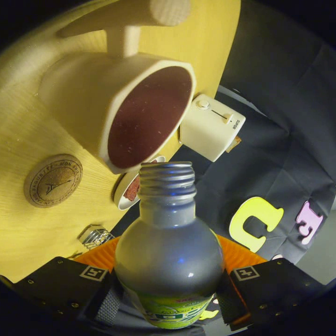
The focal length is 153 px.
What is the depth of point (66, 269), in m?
0.055
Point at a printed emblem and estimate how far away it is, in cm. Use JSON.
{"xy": [53, 181], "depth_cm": 16.3}
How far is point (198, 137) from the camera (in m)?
0.432
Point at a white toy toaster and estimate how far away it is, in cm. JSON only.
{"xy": [211, 126], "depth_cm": 37.4}
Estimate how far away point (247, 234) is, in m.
0.657
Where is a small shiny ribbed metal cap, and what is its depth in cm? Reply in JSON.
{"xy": [168, 181], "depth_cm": 7.7}
